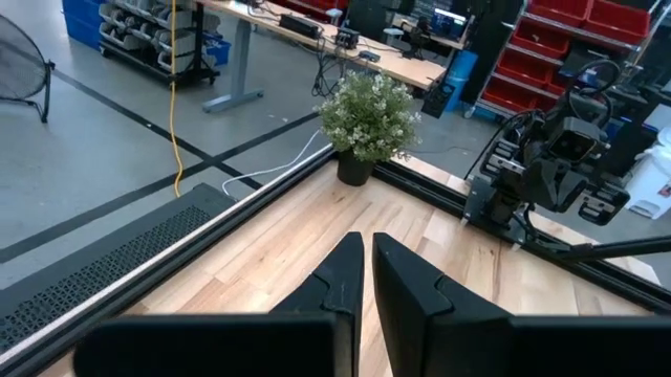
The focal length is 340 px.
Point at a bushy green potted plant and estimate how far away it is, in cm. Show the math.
Location: (369, 119)
Opposite edges: (355, 72), (383, 160)
Span in the image = sqrt((383 - 355)^2 + (160 - 72)^2) = 92 px
Physical span: about 17.1 cm
Distance from the camera = focal length * physical span / span in the image = 340 * 17.1 / 92 = 63.2 cm
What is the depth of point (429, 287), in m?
0.07
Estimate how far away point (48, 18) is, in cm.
326.4
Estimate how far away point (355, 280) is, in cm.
7.4
